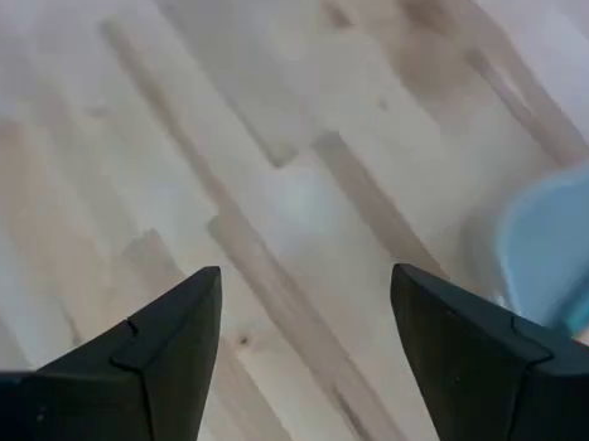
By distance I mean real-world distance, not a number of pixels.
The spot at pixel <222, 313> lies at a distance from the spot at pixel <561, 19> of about 254 millimetres.
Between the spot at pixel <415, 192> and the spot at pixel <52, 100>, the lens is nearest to the spot at pixel <415, 192>.
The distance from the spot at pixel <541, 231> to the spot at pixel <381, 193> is 87 millimetres.
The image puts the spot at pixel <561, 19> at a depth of 225 millimetres.
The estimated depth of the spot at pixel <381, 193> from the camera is 241 millimetres.
